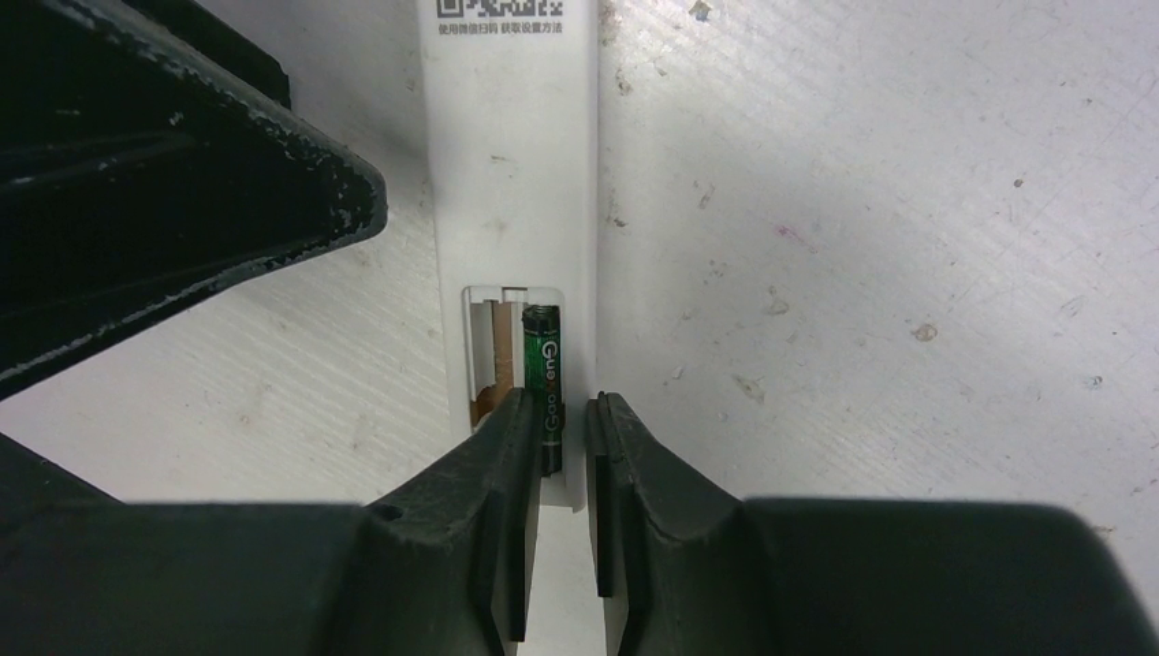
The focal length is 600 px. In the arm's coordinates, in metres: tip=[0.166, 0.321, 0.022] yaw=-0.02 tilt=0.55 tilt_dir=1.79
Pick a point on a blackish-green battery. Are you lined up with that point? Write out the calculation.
Blackish-green battery: pixel (541, 315)
Spot straight below the gripper: (563, 399)
Error right in the picture ≈ -0.004 m
Error up in the picture ≈ 0.024 m
Picture right, in the arm's axes = (cos(yaw), sin(yaw)) = (cos(-0.02), sin(-0.02)) = (1.000, -0.020)
Picture up, in the arm's axes = (-sin(yaw), cos(yaw)) = (0.020, 1.000)
Move = error right × picture right + error up × picture up = -0.004 × (1.000, -0.020) + 0.024 × (0.020, 1.000) = (-0.004, 0.024) m
Goal = tip + move = (0.166, 0.321) + (-0.004, 0.024) = (0.162, 0.345) m
Distance to move = √((-0.004)² + 0.024²) = 0.024 m
Lined up (within 0.02 m)? 0.024 ≥ 0.02, so no
